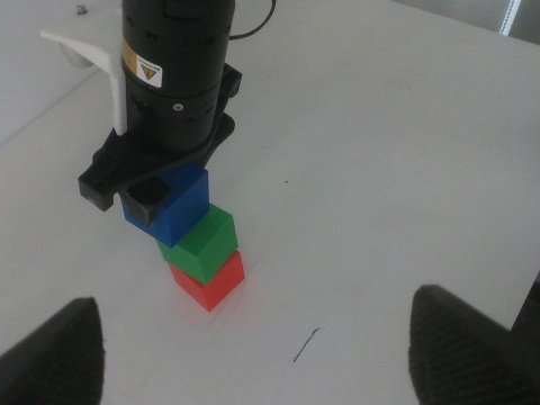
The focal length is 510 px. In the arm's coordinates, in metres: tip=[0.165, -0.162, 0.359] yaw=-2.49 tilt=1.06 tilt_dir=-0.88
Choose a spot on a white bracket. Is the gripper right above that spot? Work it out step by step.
White bracket: at (91, 56)
Spot straight below the gripper: below the image
Error right in the image ≈ -0.095 m
Error up in the image ≈ 0.210 m
Image right, in the arm's axes = (cos(yaw), sin(yaw)) = (cos(-2.49), sin(-2.49)) = (-0.795, -0.606)
Image up, in the arm's axes = (-sin(yaw), cos(yaw)) = (0.606, -0.795)
Move = error right × image right + error up × image up = -0.095 × (-0.795, -0.606) + 0.210 × (0.606, -0.795) = (0.203, -0.109) m
New position = tip + move = (0.165, -0.162) + (0.203, -0.109) = (0.368, -0.271) m
Distance to move = √(0.203² + (-0.109)²) = 0.230 m
Lined up (within 0.02 m)? 0.230 ≥ 0.02, so no
